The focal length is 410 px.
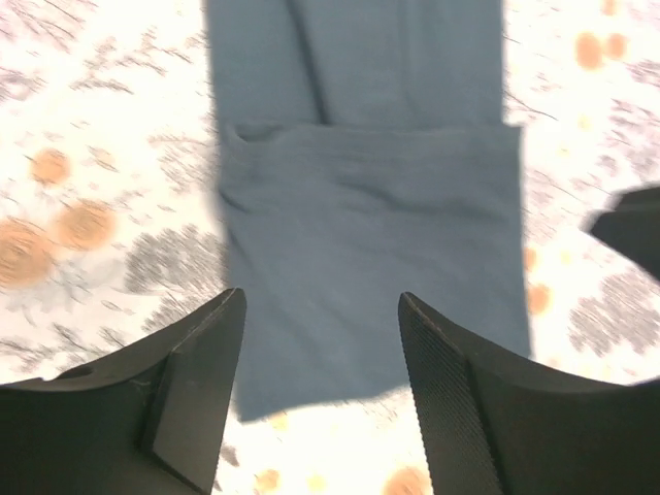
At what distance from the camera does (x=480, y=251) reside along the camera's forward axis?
1.095 feet

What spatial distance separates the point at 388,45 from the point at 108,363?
30.5 centimetres

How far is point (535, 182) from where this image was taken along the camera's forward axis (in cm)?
36.2

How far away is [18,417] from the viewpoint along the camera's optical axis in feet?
0.153

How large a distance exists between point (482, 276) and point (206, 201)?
0.227 metres

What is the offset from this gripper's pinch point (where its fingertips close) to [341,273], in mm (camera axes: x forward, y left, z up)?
(146, -16, 2)

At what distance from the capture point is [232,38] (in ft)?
0.884

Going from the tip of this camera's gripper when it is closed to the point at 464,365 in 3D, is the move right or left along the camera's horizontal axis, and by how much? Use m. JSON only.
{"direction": "right", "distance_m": 0.030}

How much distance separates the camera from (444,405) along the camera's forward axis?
9.4 cm

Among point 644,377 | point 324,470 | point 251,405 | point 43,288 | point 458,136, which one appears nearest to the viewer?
point 43,288

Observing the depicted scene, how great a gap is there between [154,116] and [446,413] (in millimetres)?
244

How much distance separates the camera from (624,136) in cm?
39.9

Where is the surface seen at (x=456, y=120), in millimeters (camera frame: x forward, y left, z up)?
(328, -110, 107)

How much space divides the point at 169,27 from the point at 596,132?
1.268 feet

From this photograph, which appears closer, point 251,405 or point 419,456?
point 251,405

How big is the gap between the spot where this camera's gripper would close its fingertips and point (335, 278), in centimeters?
14.5

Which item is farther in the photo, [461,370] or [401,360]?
[401,360]

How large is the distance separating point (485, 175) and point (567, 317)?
165mm

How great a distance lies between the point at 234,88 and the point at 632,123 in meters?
0.395

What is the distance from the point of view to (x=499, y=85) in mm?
345

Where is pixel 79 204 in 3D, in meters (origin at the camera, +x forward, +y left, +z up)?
(0.242, 0.146, 0.028)

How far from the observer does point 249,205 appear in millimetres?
273

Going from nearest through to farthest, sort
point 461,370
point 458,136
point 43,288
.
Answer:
point 461,370 → point 43,288 → point 458,136

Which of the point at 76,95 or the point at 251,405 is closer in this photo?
the point at 76,95

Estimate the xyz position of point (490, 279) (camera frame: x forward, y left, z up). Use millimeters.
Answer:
(339, -142, -24)

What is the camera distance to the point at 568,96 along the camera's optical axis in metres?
0.373

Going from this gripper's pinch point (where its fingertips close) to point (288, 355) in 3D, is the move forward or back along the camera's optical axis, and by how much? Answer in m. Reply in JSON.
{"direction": "forward", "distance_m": 0.133}
